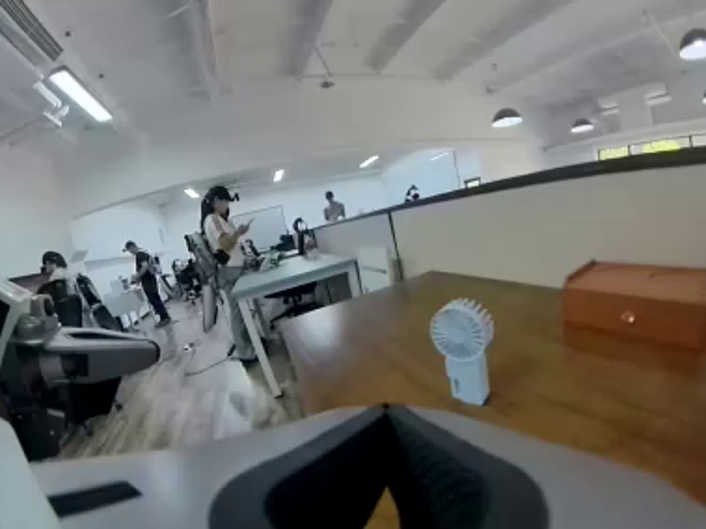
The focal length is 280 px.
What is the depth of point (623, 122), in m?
4.37
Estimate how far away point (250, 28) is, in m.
2.59
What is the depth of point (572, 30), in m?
3.18
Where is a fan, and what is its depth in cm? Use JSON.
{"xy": [462, 349], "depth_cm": 31.7}
